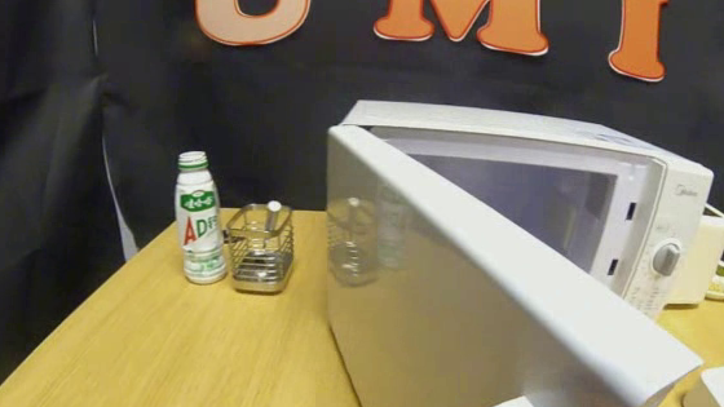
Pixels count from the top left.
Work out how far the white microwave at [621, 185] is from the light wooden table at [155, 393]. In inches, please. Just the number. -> 21.0
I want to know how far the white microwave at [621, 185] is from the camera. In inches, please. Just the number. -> 15.6
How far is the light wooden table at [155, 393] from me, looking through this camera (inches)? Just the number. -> 13.0
